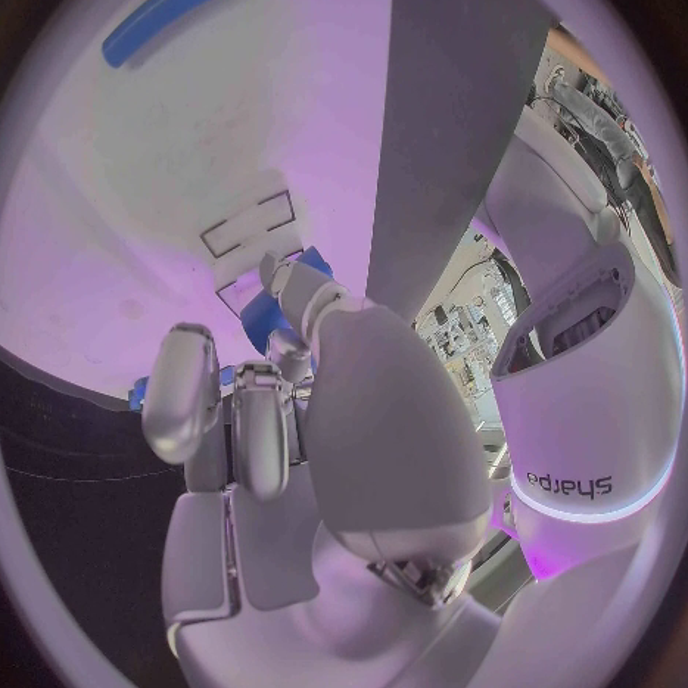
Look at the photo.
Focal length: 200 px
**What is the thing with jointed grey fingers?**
It is a robotic hand.

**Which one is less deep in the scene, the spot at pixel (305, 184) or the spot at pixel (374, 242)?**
The spot at pixel (305, 184)

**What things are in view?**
Robot hand, robot arm, white surface, blue objects, cluttered background.

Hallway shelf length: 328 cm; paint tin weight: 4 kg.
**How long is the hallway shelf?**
328 cm

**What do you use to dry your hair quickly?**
A hair dryer

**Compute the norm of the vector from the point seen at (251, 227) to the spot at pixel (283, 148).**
Roughly 4.1 cm

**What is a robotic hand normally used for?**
It is used for gripping and handling objects.

